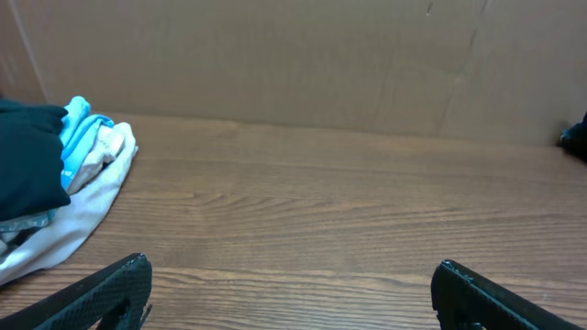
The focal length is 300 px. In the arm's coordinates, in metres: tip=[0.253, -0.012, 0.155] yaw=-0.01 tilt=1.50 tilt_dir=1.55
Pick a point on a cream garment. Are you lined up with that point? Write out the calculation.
Cream garment: at (51, 244)
Spot straight below the gripper: below the image
Gap right in the image: about -0.204 m
Gap up in the image: about 0.129 m
Image right, in the arm's axes = (cos(yaw), sin(yaw)) = (cos(-0.01), sin(-0.01)) = (1.000, -0.010)
Image up, in the arm's axes = (-sin(yaw), cos(yaw)) = (0.010, 1.000)
Move = gap right * image right + gap up * image up = -0.204 * (1.000, -0.010) + 0.129 * (0.010, 1.000) = (-0.203, 0.131) m
New position = tip + move = (0.253, -0.012) + (-0.203, 0.131) = (0.050, 0.119) m
Length of the move = sqrt((-0.203)^2 + 0.131^2) = 0.242 m
Lined up (within 0.02 m)? 0.242 >= 0.02, so no
